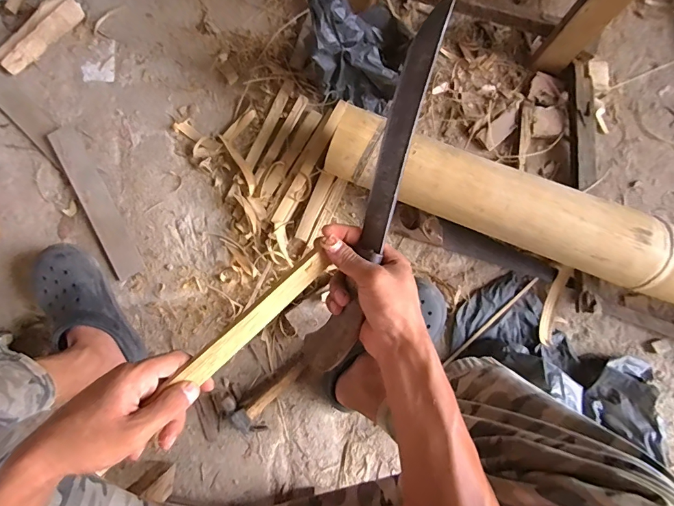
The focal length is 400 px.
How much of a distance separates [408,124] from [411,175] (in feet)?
0.94

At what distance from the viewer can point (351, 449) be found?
2.427 feet

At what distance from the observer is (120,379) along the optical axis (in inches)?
12.34

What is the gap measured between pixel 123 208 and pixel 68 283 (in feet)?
0.56

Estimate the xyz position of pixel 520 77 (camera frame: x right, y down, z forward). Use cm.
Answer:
(36.0, -35.0, 82.4)

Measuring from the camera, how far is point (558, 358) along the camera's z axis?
2.495 ft

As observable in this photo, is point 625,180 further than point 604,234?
Yes

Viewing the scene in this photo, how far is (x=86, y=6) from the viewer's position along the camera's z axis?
81.8cm

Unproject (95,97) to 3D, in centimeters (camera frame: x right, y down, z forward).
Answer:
(-49.9, -32.1, 78.7)

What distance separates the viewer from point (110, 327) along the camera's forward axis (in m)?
0.66

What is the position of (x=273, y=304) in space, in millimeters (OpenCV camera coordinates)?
(-61, 47, 373)

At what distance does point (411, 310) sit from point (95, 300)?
1.848ft

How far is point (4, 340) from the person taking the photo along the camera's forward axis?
25.90 inches

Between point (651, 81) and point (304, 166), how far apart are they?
69.9 cm

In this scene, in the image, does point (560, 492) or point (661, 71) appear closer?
point (560, 492)

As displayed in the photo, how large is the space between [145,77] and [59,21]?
210 mm

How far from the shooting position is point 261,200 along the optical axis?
0.75 m

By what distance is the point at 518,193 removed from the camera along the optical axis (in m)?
0.64

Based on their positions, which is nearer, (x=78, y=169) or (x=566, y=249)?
(x=566, y=249)

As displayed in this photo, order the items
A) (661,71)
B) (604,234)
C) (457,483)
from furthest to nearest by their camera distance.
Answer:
(661,71) → (604,234) → (457,483)

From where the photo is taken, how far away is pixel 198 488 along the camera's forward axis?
0.72 m

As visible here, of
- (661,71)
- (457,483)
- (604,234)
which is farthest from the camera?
(661,71)

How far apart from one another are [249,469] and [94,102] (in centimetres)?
77.6
